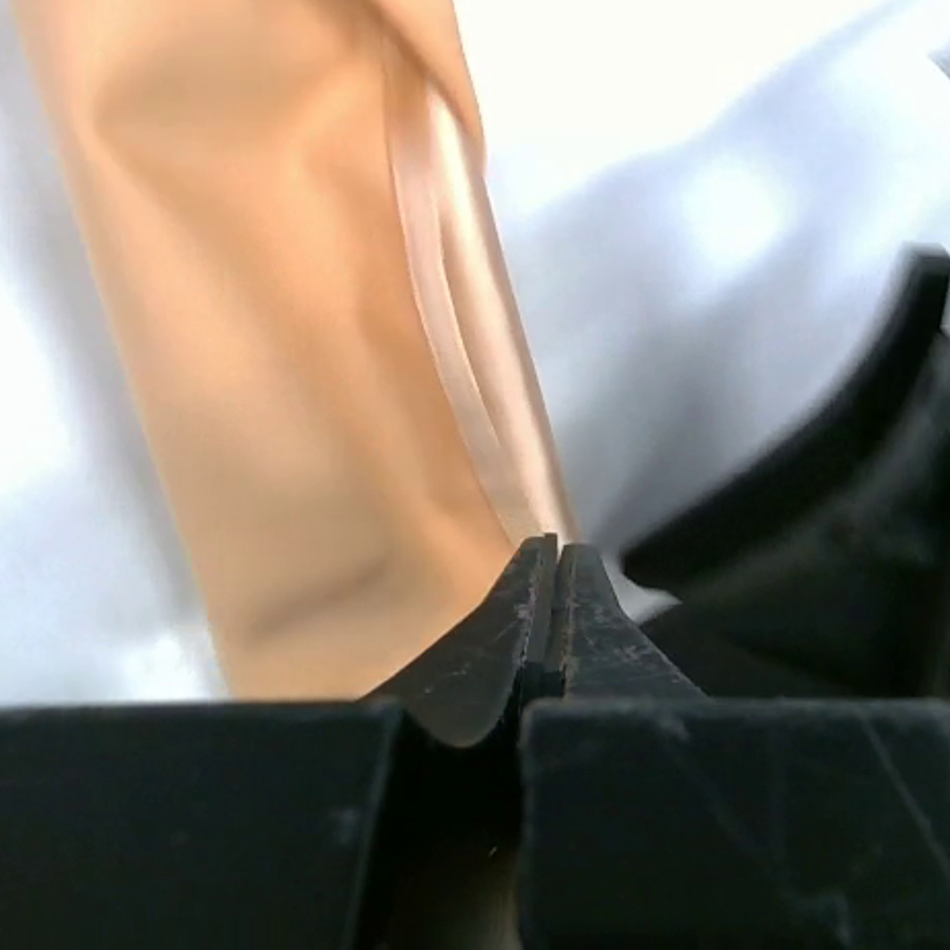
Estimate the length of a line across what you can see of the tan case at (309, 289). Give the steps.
Real span: about 8.3 cm
Opposite edges: (120, 348), (494, 233)
Apparent span = sqrt((494 - 120)^2 + (348 - 233)^2) = 391 px
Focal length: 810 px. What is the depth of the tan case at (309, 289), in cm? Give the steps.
Depth = focal length * real span / apparent span = 810 * 8.3 / 391 = 17.2 cm
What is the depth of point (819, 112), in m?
0.269
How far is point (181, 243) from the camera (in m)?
0.157
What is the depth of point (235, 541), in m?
0.172
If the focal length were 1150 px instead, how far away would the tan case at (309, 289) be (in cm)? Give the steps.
Depth = focal length * real span / apparent span = 1150 * 8.3 / 391 = 24.4 cm
